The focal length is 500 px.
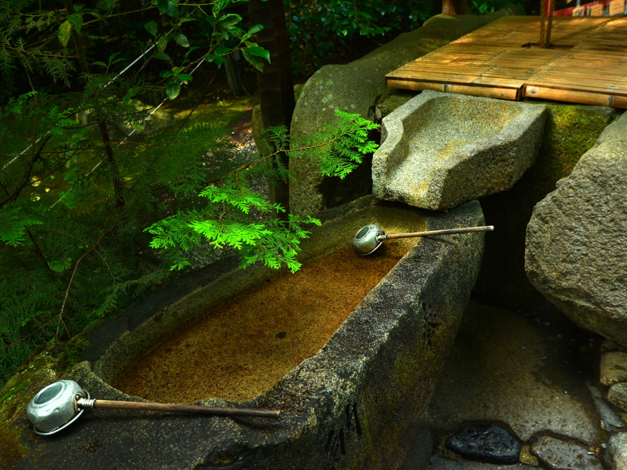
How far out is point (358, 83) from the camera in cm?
422

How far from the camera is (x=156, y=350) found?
2488mm

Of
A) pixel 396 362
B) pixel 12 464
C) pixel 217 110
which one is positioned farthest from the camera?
pixel 217 110

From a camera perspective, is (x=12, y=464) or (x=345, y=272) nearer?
(x=12, y=464)

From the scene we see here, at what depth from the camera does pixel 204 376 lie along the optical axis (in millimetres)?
2394

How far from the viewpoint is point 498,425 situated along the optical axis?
3173mm

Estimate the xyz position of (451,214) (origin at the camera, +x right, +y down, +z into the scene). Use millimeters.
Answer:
(842, -126, 3045)

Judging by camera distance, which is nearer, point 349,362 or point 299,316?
point 349,362

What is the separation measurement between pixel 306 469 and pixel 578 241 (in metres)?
1.88

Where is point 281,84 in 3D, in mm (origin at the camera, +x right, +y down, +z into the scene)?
(-245, -1148, 3850)

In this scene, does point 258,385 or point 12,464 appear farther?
point 258,385

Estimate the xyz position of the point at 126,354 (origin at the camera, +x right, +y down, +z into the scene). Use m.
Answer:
(-0.86, 0.55, 2.36)

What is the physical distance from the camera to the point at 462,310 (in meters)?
2.82

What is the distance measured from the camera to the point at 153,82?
7.69m

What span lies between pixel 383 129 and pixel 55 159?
6.97ft

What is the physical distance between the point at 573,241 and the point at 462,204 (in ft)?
2.23

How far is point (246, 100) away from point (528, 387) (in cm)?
514

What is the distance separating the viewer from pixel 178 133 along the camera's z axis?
9.90 feet

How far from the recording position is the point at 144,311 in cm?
248

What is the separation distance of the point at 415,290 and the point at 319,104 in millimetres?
2186

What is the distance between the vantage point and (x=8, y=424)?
184 centimetres

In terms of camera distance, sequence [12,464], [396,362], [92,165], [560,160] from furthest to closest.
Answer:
1. [92,165]
2. [560,160]
3. [396,362]
4. [12,464]

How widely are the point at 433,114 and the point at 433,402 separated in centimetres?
210
